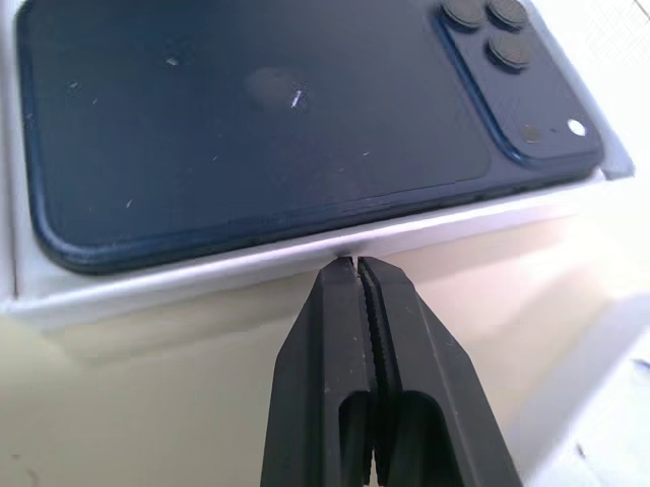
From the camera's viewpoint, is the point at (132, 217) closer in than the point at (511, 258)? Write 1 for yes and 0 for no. 1
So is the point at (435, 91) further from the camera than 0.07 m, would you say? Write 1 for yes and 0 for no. 1
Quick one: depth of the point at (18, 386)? 0.089 m
